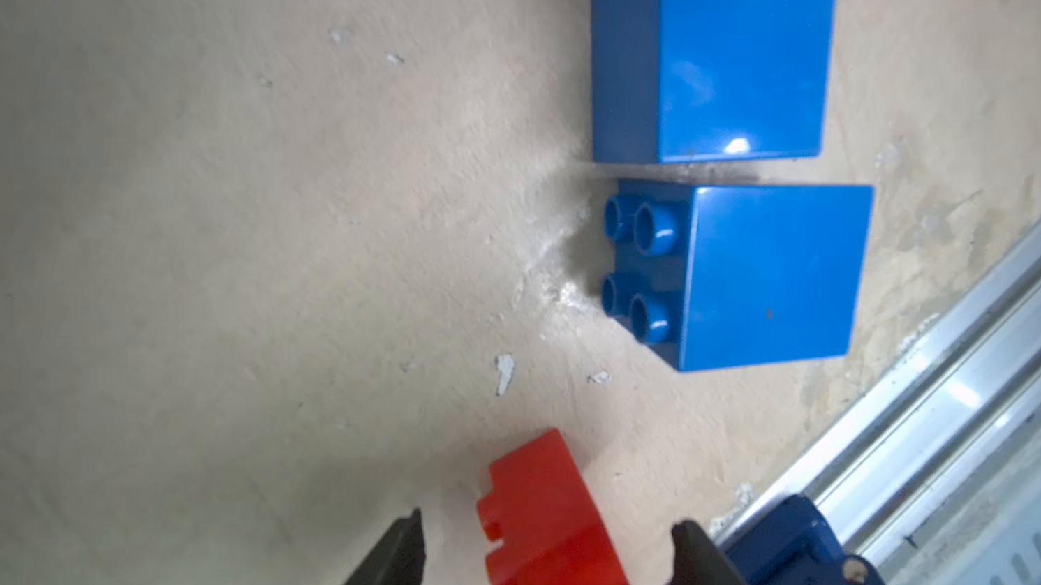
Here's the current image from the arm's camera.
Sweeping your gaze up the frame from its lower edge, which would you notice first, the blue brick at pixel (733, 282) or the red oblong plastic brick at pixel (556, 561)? the red oblong plastic brick
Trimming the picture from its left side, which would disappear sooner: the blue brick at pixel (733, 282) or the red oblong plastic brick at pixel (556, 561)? the red oblong plastic brick
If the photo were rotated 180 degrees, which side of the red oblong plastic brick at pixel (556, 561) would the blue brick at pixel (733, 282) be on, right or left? left
